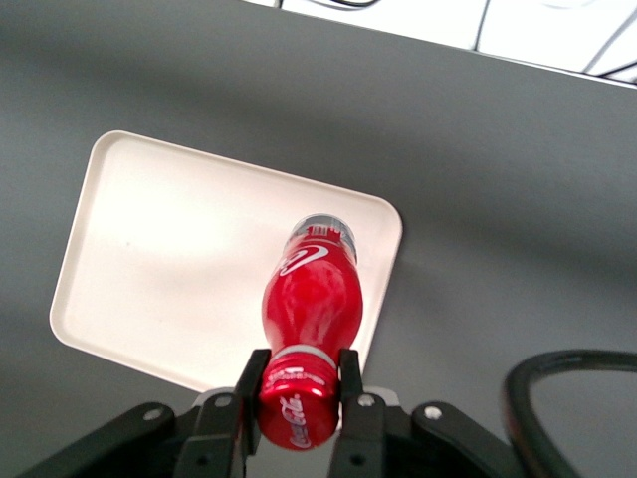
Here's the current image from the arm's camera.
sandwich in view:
No.
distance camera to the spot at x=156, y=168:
46.3cm.
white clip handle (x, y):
No white clip handle visible.
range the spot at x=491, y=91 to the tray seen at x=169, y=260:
41.7cm.
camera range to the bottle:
17.3cm.
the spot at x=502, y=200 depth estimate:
41.9cm.
